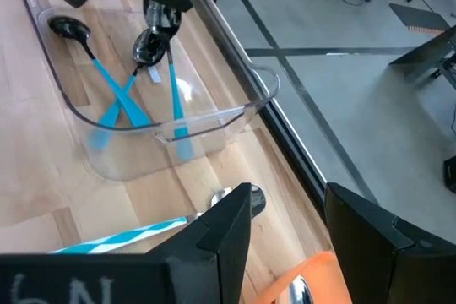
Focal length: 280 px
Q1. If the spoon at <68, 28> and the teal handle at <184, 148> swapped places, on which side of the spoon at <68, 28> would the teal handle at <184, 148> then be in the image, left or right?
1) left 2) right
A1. 1

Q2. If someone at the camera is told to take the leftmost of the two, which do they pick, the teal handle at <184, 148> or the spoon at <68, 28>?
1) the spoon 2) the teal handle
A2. 1

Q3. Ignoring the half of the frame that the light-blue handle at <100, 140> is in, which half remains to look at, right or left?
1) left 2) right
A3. 2

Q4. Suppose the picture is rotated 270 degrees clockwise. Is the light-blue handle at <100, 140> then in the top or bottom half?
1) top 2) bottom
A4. 2

